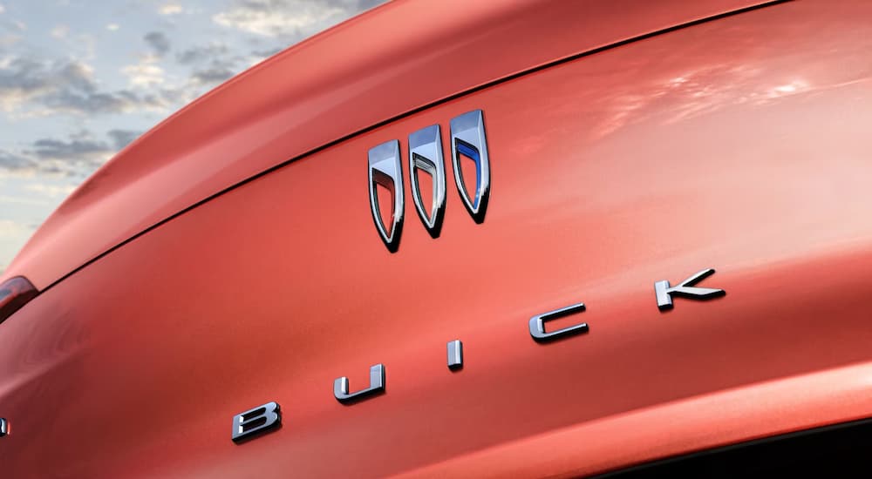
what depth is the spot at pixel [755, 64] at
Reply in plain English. In camera coordinates, the spot at pixel [755, 64] has a depth of 108.2 centimetres.
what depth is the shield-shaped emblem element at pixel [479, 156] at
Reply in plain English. In camera coordinates, the shield-shaped emblem element at pixel [479, 156] has a depth of 111.6 centimetres.
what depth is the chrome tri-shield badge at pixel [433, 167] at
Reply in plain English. In camera coordinates, the chrome tri-shield badge at pixel [433, 167] has a depth of 112.1 centimetres.
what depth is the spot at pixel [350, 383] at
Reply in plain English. In camera coordinates, the spot at pixel [350, 383] has a depth of 109.5 centimetres.
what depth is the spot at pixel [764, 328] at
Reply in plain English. In camera coordinates, the spot at pixel [764, 328] has a depth of 102.6 centimetres.
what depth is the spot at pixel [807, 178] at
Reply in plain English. In camera coordinates, the spot at pixel [807, 178] has a depth of 104.5 centimetres.
